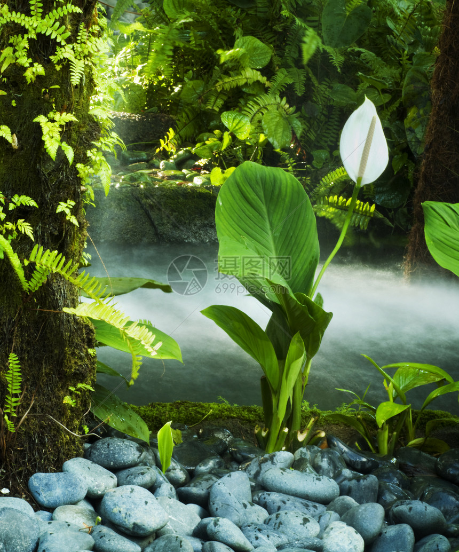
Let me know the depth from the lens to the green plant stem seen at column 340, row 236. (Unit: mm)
1035
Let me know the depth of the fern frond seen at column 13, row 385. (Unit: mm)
849
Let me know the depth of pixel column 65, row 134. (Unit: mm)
892
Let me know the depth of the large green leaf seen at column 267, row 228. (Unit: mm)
1059
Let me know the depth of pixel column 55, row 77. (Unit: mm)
882
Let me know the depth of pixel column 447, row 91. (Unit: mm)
1498
